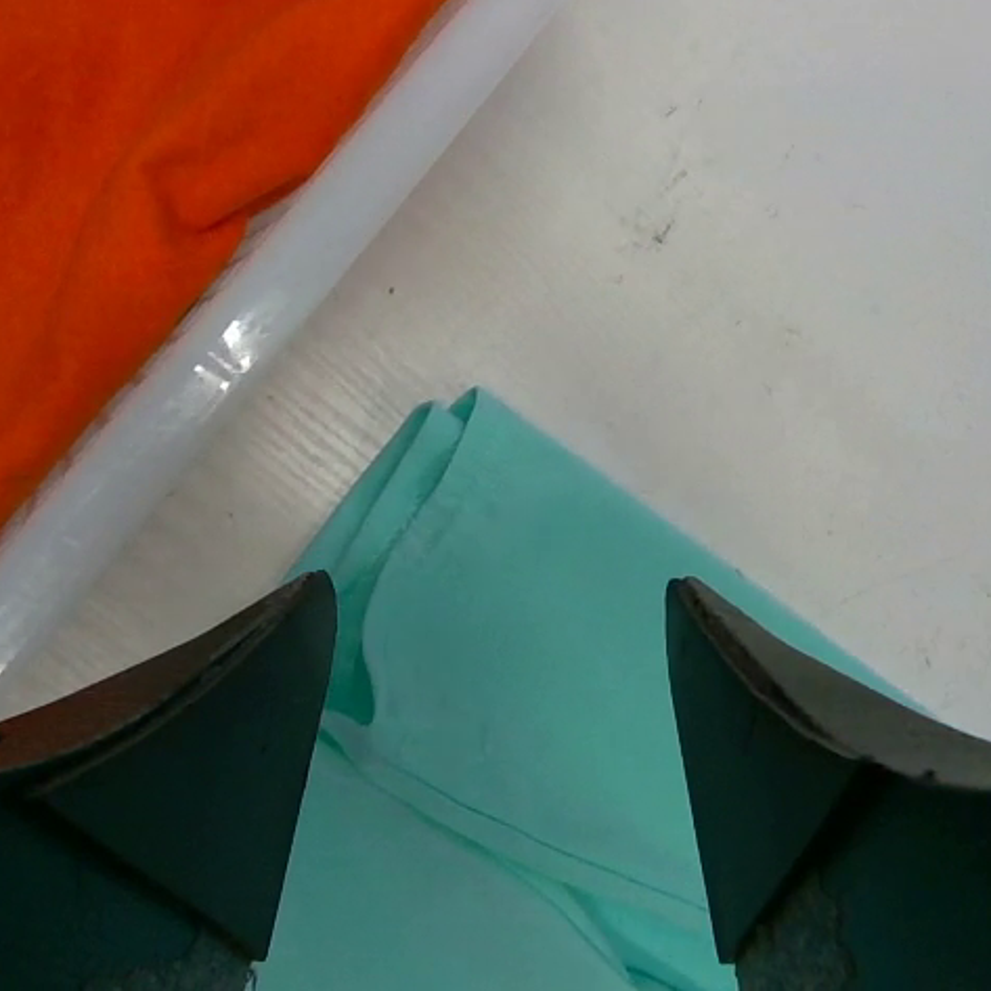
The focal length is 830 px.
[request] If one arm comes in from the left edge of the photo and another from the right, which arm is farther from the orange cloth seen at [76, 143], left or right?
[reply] right
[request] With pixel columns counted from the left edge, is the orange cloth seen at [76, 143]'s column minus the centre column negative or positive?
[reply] negative
